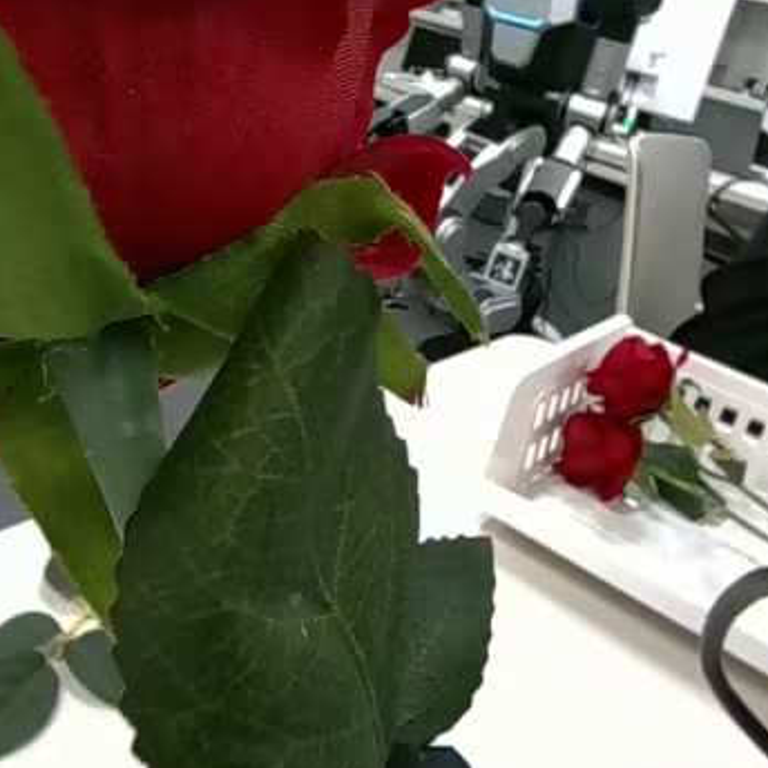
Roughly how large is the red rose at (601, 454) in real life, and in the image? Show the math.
Real span ≈ 6.3 cm
Endpoints: (563, 435), (633, 470)
Span in the image = √((633 − 563)² + (470 − 435)²) = 78 px
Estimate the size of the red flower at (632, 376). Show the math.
Real span ≈ 6.5 cm
Endpoints: (616, 413), (648, 342)
Span in the image = √((648 − 616)² + (413 − 342)²) = 78 px
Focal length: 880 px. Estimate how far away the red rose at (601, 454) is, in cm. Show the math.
Distance from the camera = focal length × real span / span in the image = 880 × 6.3 / 78 = 71.1 cm
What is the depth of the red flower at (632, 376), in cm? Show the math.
Distance from the camera = focal length × real span / span in the image = 880 × 6.5 / 78 = 73.3 cm
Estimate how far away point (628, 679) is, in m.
0.561
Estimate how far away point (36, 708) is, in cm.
44.1
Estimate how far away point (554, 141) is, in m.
2.196
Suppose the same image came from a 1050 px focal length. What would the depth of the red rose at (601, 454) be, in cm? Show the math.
Distance from the camera = focal length × real span / span in the image = 1050 × 6.3 / 78 = 84.8 cm
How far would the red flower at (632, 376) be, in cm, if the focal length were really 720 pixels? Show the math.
Distance from the camera = focal length × real span / span in the image = 720 × 6.5 / 78 = 60.0 cm
